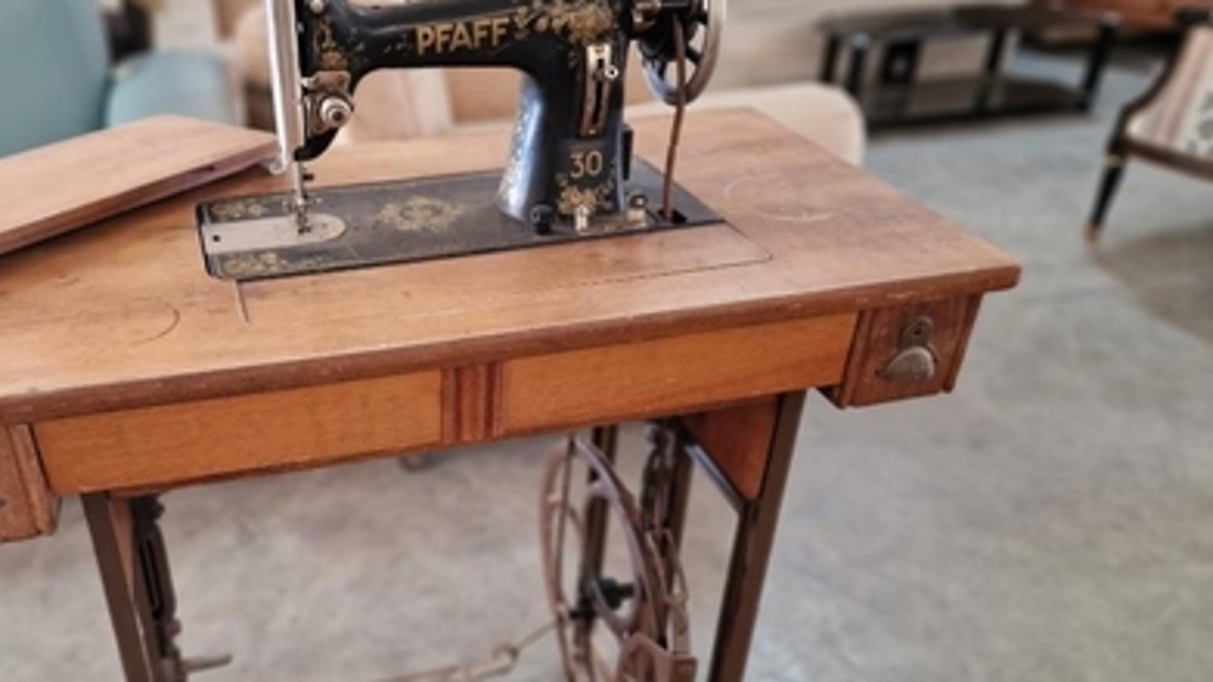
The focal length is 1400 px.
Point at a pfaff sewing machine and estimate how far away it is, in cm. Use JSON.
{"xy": [544, 134], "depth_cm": 102.0}
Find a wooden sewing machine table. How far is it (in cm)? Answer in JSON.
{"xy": [395, 382], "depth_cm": 92.2}
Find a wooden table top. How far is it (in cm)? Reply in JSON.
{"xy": [386, 314], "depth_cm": 92.6}
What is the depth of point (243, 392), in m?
0.879
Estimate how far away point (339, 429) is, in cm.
93.1
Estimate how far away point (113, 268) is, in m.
0.990
